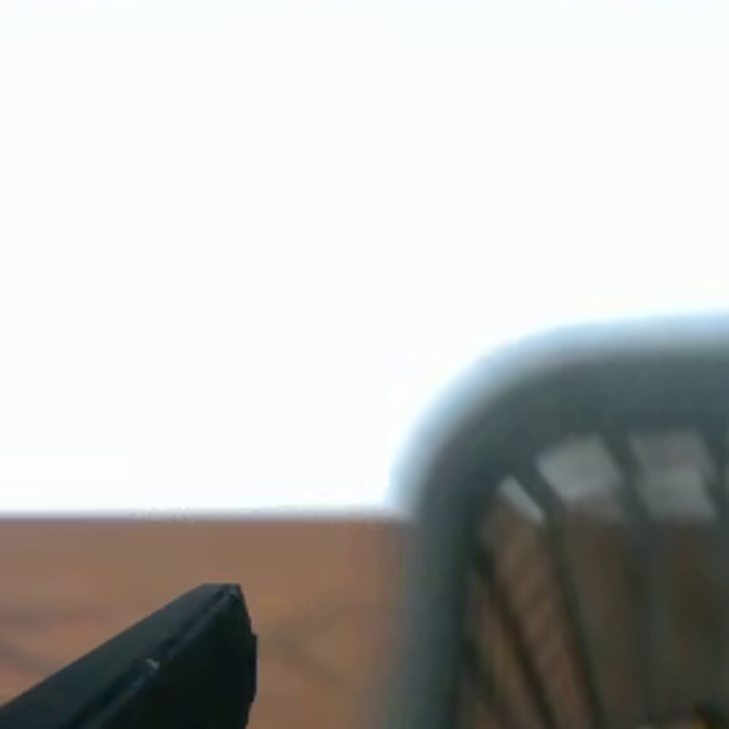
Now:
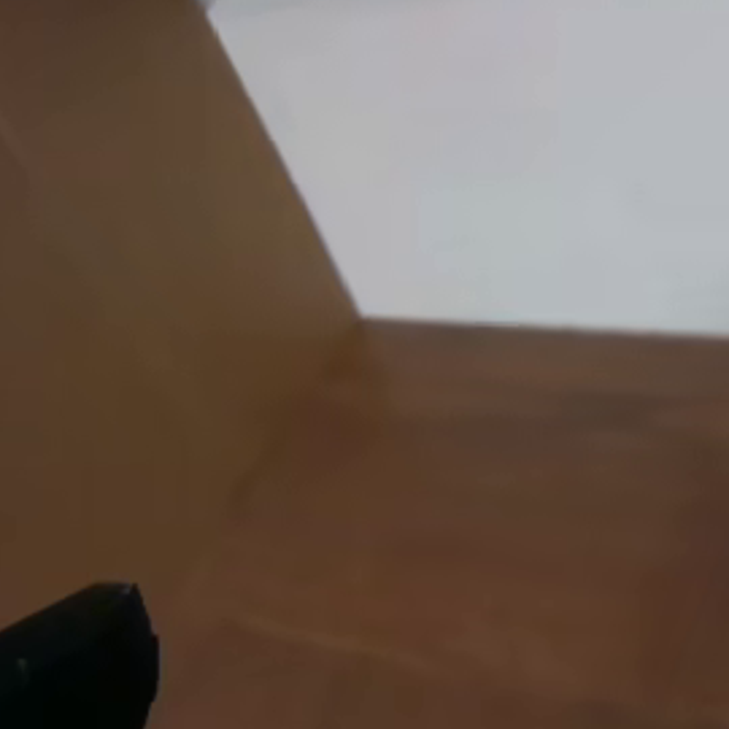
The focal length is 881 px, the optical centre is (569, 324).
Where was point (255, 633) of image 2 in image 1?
out of view
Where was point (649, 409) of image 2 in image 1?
[22, 617]
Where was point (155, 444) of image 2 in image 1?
out of view
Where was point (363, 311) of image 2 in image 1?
out of view
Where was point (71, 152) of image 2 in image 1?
out of view
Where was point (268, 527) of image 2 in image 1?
out of view
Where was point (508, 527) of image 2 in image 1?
out of view
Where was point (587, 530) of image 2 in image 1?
out of view
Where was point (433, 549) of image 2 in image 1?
out of view
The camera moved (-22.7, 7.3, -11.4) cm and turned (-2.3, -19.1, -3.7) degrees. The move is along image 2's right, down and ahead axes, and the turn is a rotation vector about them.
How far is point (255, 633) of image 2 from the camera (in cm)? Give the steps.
In image 1: out of view, so can't triangulate
Depth by eye ~ 68.1 cm
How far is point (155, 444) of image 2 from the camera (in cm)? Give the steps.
In image 1: out of view, so can't triangulate
Depth by eye ~ 70.7 cm
